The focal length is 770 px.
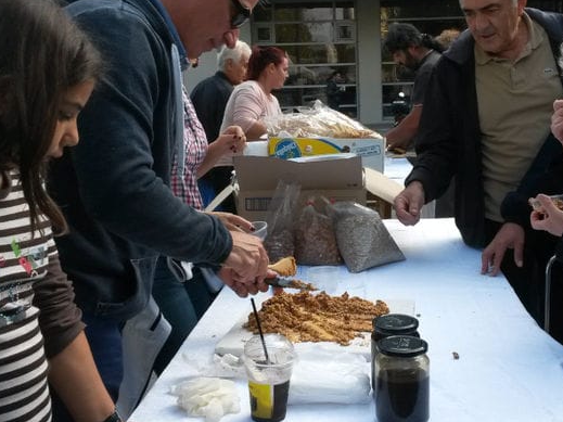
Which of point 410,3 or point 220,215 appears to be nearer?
point 220,215

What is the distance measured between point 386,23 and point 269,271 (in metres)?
10.8

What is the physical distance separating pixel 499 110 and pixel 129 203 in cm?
162

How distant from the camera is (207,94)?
501 centimetres

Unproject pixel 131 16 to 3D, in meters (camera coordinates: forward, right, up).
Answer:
(1.68, -0.31, 0.41)

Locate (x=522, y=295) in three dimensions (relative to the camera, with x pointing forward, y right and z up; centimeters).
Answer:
(266, 86, -30)

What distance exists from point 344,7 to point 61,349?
11398 millimetres

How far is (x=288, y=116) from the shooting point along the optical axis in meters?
3.39

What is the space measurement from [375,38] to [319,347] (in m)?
11.0

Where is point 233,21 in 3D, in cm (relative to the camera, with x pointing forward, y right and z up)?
(205, -12, 50)

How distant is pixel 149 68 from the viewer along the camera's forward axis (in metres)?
1.68

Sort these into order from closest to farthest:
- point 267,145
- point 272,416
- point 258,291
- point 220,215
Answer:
point 272,416 → point 258,291 → point 220,215 → point 267,145

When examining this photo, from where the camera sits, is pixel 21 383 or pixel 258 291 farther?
pixel 258 291

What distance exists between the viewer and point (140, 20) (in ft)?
5.58

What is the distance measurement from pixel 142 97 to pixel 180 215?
259 mm

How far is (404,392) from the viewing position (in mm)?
1321

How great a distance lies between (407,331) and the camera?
1.51 m

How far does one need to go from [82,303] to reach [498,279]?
49.7 inches

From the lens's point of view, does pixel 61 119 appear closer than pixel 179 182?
Yes

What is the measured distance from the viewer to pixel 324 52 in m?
12.4

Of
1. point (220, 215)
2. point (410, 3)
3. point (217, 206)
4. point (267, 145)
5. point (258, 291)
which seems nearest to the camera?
point (258, 291)

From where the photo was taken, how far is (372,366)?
151 centimetres

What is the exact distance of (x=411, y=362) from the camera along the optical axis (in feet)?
4.36
